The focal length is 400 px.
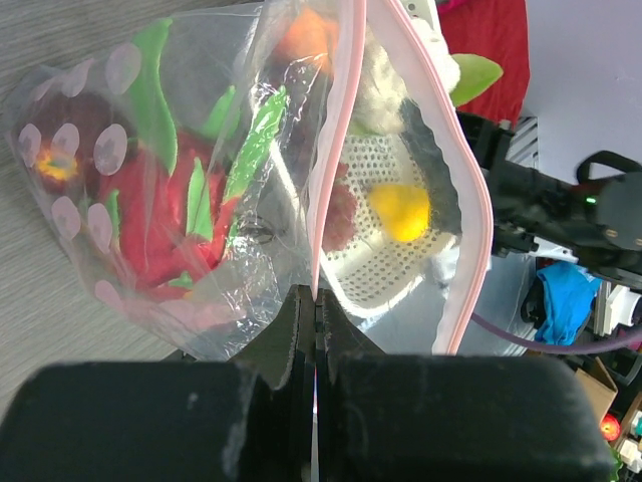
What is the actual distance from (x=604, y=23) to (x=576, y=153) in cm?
22.8

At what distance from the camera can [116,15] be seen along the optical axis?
313 millimetres

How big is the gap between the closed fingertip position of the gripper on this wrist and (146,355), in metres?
0.319

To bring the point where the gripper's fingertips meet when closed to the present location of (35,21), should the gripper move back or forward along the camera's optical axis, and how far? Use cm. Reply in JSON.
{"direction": "forward", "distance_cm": 13.5}

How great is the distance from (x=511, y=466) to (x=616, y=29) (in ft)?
2.613

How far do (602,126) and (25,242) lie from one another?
852 millimetres

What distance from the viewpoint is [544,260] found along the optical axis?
93.7cm

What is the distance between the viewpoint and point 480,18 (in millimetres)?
539

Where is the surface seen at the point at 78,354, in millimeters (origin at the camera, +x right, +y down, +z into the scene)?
(-223, 102, 357)

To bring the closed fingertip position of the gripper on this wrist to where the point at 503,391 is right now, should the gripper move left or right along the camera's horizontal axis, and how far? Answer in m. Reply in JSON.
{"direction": "right", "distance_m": 0.018}

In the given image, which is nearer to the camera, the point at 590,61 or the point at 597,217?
the point at 597,217

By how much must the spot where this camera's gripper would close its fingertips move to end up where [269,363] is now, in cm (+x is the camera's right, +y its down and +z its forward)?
(-0.7, 0.5, -7.2)

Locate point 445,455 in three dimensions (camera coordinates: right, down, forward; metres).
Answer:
(0.009, 0.016, 0.030)

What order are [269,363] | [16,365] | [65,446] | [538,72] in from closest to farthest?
[65,446] < [269,363] < [16,365] < [538,72]

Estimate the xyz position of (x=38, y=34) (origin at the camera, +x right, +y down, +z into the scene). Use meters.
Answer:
(-0.209, -0.153, 0.287)

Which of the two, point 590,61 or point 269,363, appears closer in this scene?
point 269,363

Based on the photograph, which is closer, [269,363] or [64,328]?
[269,363]

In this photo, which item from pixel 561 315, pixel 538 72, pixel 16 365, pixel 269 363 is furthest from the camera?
pixel 561 315

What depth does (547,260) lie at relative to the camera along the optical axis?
936 millimetres

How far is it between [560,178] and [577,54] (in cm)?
24.4

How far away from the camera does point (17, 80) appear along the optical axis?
11.26 inches

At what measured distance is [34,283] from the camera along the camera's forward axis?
32.2 centimetres

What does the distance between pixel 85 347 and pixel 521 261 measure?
0.846 m

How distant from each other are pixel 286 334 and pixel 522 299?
38.35 inches

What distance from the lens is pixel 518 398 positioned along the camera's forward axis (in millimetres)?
32

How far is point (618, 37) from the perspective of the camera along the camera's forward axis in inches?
23.72

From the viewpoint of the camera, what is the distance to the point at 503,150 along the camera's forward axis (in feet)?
1.128
